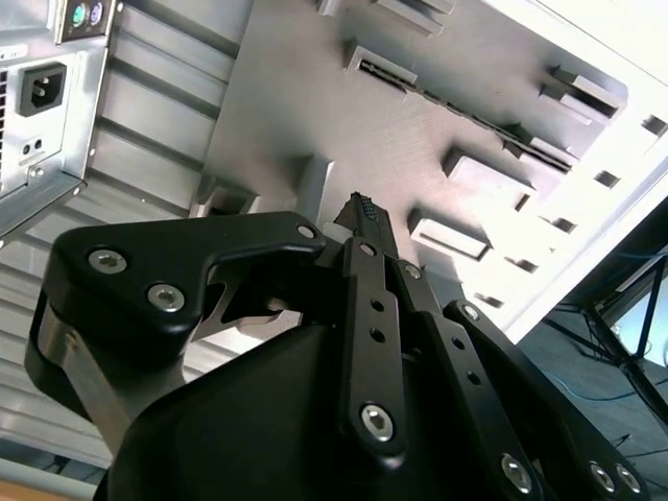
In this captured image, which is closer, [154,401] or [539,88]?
[154,401]

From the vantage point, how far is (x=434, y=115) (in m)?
0.248

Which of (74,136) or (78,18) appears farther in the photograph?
(74,136)

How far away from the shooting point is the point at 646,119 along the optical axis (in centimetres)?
25.1

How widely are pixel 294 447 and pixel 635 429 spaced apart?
88.05 inches

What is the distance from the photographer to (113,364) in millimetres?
73

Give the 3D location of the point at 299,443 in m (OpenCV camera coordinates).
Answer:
(-0.005, 0.031, 0.065)

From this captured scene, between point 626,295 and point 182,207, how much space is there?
128.9 cm

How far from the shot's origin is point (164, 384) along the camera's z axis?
0.074 m

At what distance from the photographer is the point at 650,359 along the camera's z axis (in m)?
1.321

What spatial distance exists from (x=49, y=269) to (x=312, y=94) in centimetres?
19.8

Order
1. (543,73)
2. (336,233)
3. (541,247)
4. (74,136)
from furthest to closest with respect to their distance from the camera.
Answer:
(541,247) → (74,136) → (543,73) → (336,233)

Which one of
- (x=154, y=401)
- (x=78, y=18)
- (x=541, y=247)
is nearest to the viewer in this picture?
(x=154, y=401)

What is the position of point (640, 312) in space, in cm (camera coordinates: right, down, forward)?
(89.6, 19.0, 119.1)

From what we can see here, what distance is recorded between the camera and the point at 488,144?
0.256 meters

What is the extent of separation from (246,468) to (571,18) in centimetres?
26.8

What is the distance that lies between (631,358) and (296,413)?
127.5cm

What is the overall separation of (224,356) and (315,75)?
255 mm

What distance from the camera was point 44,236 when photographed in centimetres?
31.4

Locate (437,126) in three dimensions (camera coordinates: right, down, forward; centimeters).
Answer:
(6.4, -7.4, 25.2)

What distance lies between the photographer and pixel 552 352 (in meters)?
1.487

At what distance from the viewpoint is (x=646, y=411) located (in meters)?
1.673

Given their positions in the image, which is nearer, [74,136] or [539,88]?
[539,88]
